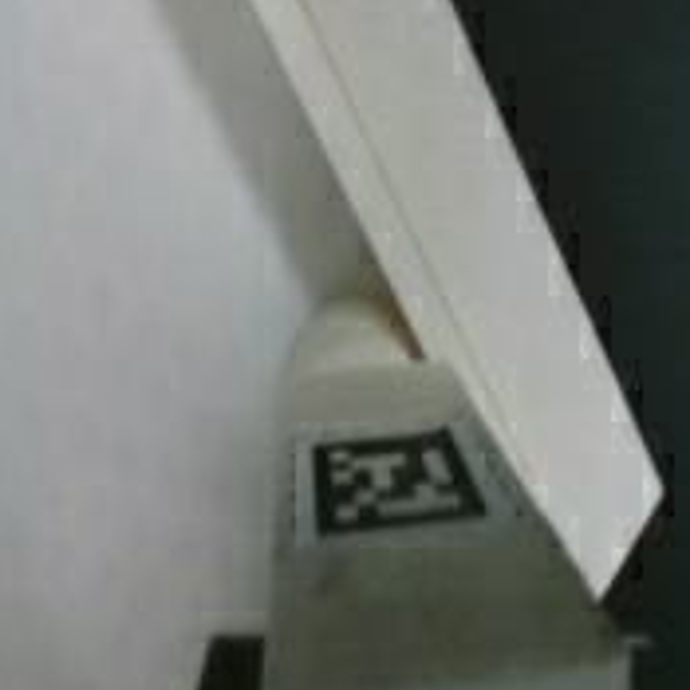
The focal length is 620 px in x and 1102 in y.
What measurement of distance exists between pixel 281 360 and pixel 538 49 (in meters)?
0.072

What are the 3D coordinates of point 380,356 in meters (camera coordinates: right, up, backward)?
(0.007, -0.001, -0.127)

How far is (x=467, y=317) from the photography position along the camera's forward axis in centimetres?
12.2

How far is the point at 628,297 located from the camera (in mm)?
153

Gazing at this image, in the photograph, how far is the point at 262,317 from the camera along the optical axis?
0.471ft

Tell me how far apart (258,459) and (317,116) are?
2.11 inches

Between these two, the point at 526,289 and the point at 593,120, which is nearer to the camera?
the point at 526,289

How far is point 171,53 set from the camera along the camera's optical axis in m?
0.135

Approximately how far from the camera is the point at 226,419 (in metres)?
0.146

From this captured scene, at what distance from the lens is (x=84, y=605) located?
14.8cm

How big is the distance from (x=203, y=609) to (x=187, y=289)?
4.4 cm

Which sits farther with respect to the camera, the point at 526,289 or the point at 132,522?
the point at 132,522

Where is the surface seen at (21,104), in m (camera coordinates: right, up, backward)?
(-0.067, 0.028, -0.133)

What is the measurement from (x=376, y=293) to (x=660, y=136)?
2.85 inches

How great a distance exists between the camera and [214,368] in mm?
144

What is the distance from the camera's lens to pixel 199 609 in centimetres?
15.1
